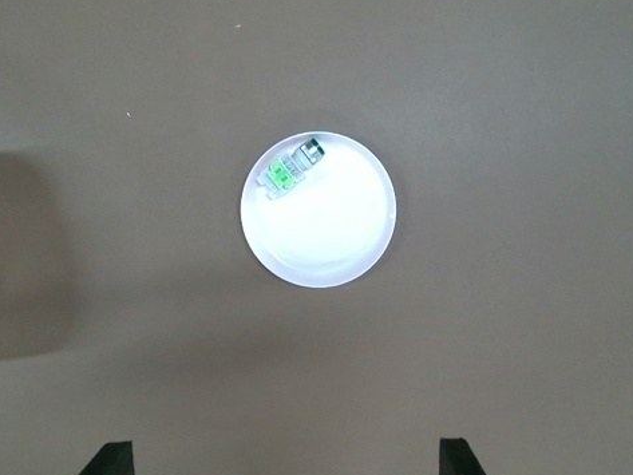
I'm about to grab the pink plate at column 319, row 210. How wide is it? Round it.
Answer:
about 19 centimeters
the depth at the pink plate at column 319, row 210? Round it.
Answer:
about 63 centimeters
